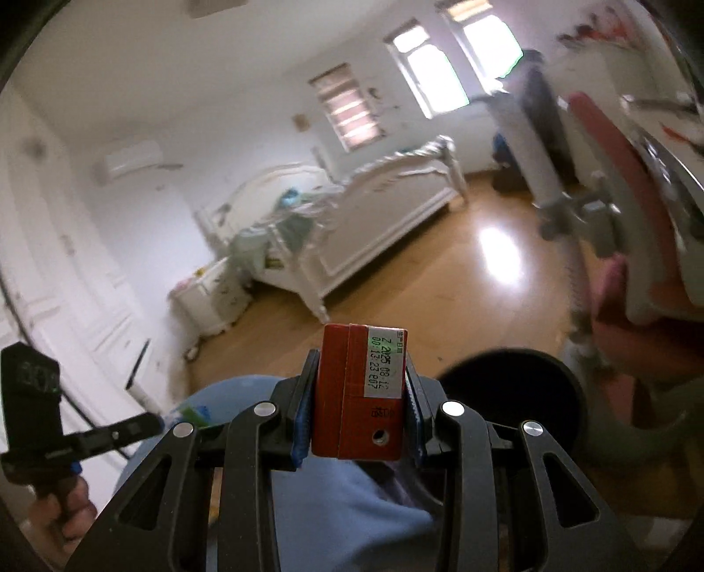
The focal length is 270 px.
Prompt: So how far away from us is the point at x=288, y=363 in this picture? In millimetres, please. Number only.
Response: 1525

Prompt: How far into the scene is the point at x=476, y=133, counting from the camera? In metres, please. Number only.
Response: 2.654

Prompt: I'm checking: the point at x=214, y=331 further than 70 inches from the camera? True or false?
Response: True.

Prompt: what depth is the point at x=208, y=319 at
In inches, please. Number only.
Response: 97.6

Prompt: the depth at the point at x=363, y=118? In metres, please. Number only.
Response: 3.461

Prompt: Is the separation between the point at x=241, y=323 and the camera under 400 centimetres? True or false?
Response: True.

